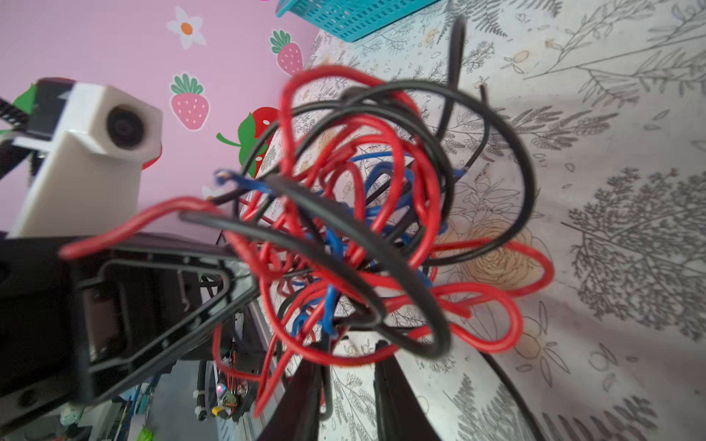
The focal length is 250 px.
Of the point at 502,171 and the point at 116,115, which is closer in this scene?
the point at 116,115

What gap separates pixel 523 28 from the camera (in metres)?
0.170

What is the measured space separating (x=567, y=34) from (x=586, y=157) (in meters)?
0.079

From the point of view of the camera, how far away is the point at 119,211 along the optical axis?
0.461 ft

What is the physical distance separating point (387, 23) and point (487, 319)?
12.76 inches

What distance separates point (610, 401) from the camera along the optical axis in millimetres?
94

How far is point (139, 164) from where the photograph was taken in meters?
0.147

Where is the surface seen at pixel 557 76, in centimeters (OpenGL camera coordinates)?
(12.2, 7.6, -14.4)

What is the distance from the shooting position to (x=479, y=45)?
19.4cm

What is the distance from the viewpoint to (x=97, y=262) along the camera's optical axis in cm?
10.6

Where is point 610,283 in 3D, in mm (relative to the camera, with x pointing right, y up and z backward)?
(109, -27, -103)

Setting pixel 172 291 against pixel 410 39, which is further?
pixel 410 39

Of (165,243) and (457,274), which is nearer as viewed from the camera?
(165,243)

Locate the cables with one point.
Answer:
[363,229]

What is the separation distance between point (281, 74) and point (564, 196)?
1.964 feet

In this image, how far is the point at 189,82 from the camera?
489 millimetres

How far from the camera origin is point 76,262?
0.104 m

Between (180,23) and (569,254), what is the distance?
2.111 feet
